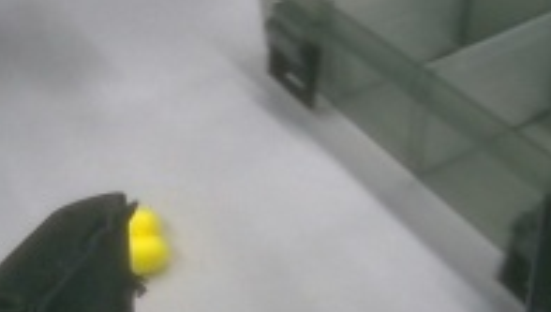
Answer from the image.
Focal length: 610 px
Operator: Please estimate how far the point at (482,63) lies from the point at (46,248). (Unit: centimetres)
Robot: Approx. 13.8cm
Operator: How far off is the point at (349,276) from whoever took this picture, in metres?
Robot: Approx. 0.171m
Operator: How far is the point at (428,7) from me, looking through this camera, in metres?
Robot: Approx. 0.224m
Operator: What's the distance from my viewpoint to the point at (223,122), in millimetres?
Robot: Approx. 228mm
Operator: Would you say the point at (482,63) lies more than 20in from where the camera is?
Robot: No
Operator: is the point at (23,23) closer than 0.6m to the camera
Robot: Yes
